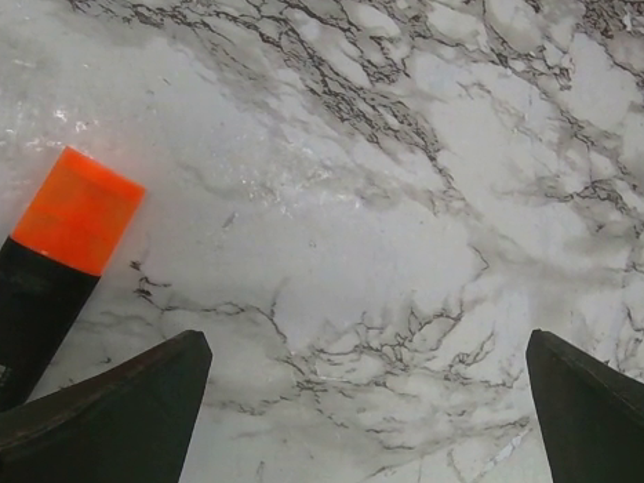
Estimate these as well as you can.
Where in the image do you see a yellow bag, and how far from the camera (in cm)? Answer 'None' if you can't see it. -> None
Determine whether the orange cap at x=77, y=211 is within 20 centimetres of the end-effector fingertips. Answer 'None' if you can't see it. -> yes
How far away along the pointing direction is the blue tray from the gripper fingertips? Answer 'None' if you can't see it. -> None
